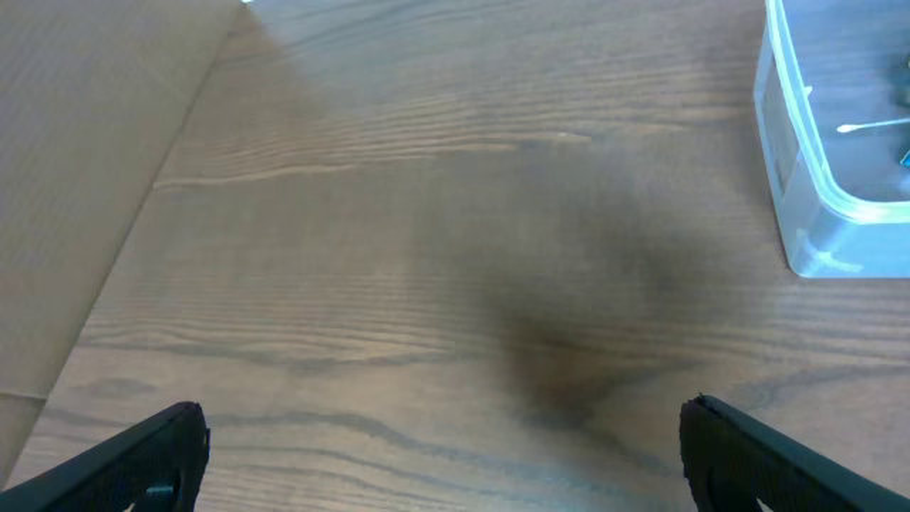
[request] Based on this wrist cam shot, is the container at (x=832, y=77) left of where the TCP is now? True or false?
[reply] false
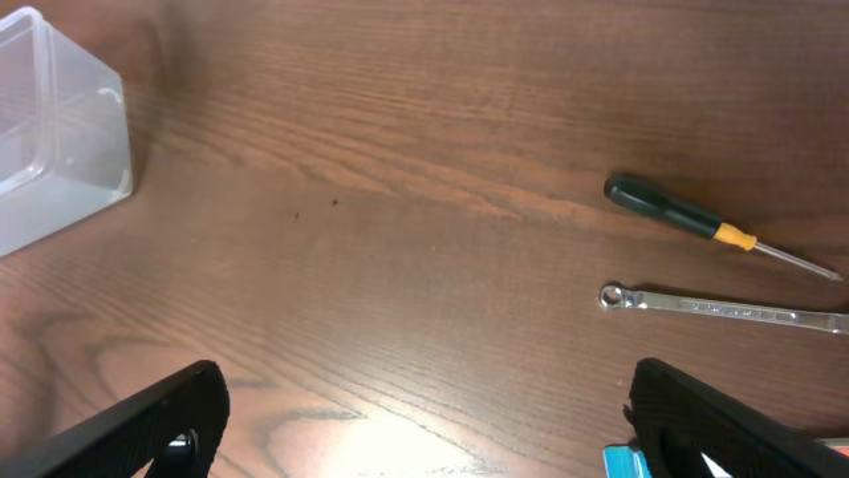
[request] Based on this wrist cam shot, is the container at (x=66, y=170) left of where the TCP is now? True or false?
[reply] true
